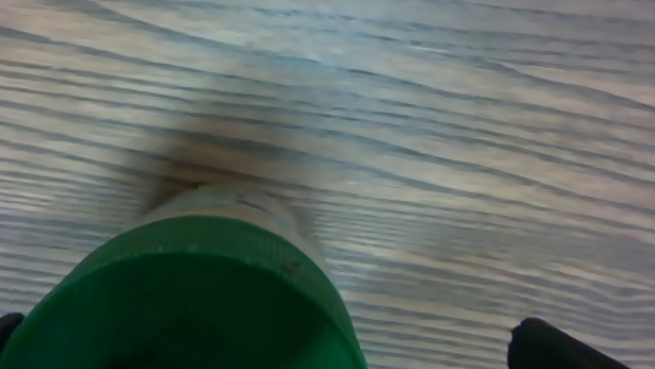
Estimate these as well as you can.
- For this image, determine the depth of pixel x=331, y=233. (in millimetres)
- 162 mm
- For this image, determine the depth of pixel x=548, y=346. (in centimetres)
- 8.7 cm
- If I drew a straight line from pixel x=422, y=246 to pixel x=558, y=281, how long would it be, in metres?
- 0.052 m
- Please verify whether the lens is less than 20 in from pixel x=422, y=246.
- yes
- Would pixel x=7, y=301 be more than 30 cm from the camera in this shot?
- no
